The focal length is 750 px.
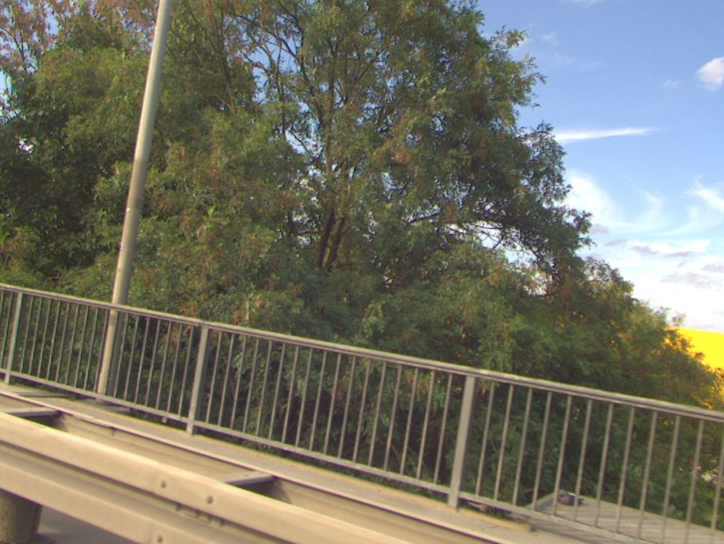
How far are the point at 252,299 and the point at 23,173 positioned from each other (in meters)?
8.26

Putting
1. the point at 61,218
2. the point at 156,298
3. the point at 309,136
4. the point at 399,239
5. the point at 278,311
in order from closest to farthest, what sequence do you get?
the point at 278,311, the point at 156,298, the point at 399,239, the point at 61,218, the point at 309,136

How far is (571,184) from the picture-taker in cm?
1473

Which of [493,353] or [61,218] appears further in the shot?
[61,218]

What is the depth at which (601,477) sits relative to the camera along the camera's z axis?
1177cm

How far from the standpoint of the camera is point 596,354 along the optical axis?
12.8 metres

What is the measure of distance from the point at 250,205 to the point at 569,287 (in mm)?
6981

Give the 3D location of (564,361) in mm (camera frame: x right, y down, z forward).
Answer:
(3145, 1328, 11565)

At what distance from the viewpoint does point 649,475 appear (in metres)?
11.7

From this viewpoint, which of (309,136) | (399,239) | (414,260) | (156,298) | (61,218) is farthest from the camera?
(309,136)

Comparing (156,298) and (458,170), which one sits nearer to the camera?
(156,298)

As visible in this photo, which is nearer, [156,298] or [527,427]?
[156,298]

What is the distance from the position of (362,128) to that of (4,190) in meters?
6.71

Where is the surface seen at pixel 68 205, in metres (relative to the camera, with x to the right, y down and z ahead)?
(-6.02, -1.31, 15.33)

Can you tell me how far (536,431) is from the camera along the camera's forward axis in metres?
9.72

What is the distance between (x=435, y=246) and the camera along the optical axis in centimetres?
1185

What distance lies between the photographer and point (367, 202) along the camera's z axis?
445 inches

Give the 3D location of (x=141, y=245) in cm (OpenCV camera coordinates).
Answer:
(-239, -27, 808)

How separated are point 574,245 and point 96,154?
880 centimetres

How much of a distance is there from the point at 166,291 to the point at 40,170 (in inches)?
264

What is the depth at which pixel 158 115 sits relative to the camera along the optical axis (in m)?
8.99

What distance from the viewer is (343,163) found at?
11.7 metres

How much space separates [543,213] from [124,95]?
802 centimetres
